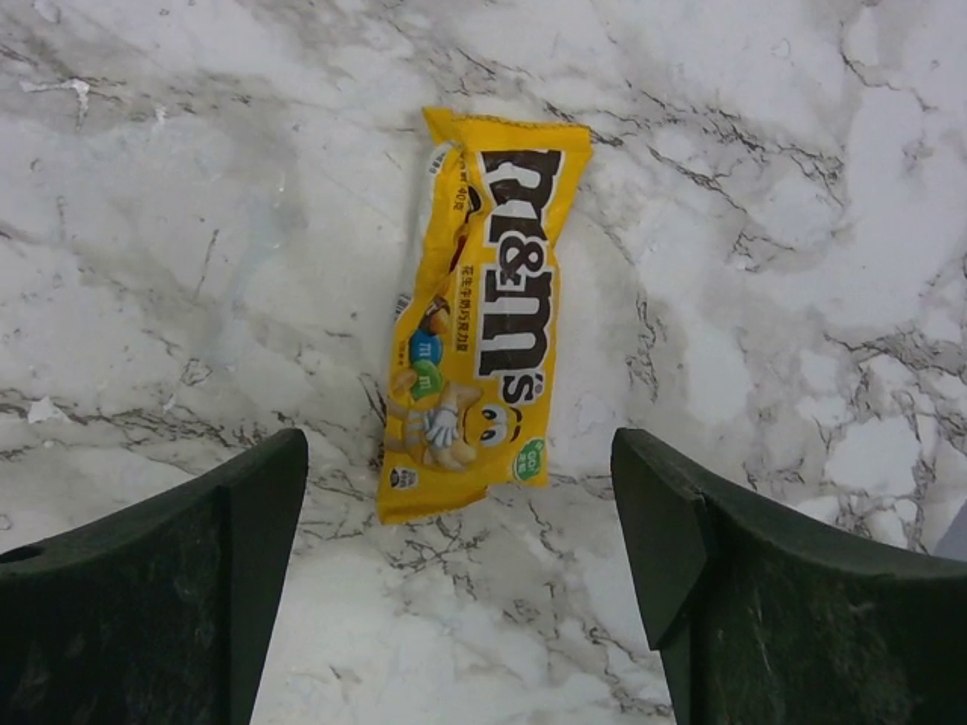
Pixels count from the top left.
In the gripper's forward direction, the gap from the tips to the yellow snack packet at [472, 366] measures 3.4 centimetres.
